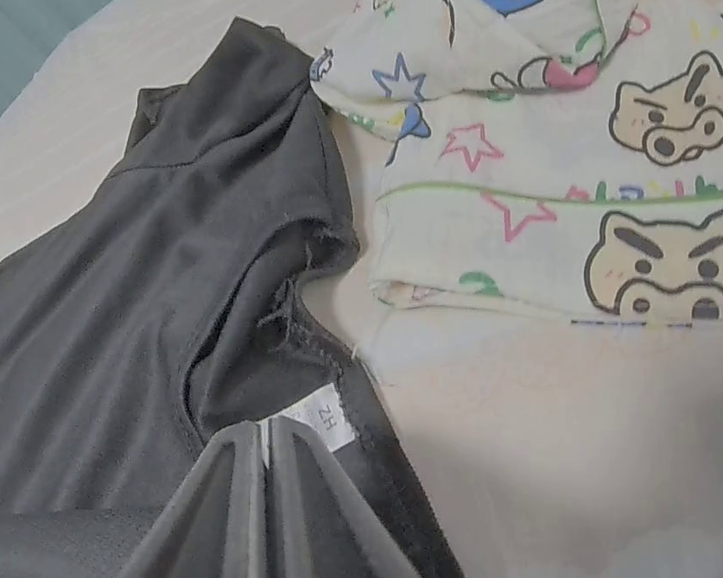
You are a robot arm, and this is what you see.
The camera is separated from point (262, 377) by 0.146 metres.
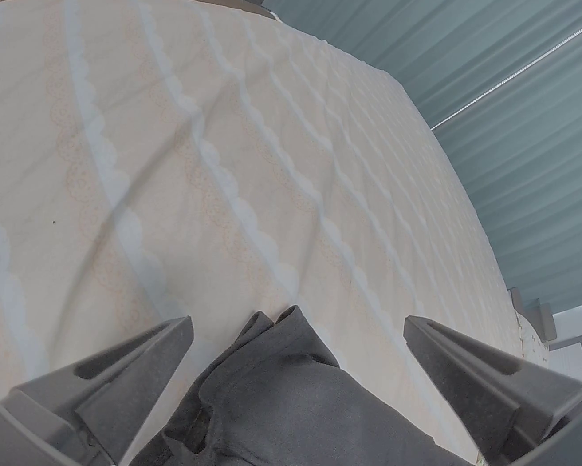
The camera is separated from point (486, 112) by 0.967 metres.
